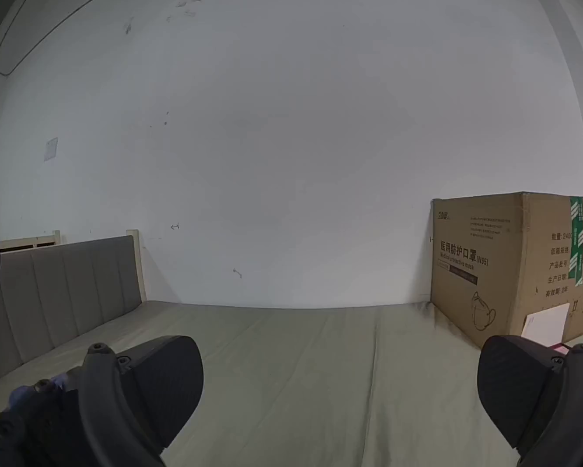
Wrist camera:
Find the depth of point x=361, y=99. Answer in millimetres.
1024
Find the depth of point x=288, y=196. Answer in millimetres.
1112
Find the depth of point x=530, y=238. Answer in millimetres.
426
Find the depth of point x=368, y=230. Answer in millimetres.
1076
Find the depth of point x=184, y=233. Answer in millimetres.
1195
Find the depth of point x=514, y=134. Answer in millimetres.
896
